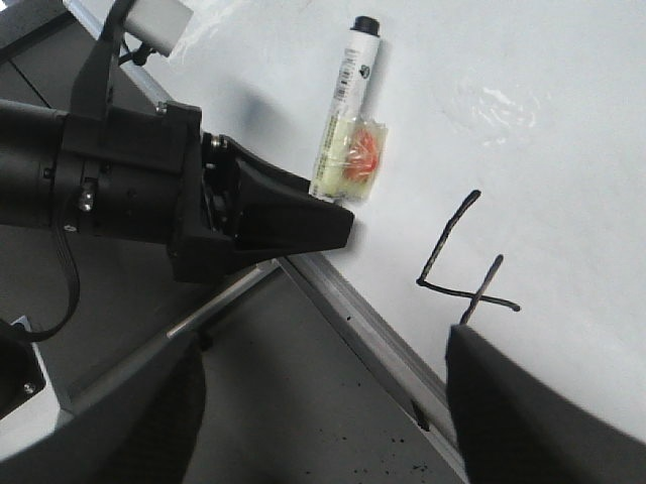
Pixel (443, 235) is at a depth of 243 millimetres.
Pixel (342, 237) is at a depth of 263 millimetres.
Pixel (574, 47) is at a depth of 194 millimetres.
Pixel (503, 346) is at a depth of 225 millimetres.
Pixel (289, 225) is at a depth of 247 millimetres.
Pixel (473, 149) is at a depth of 229 millimetres.
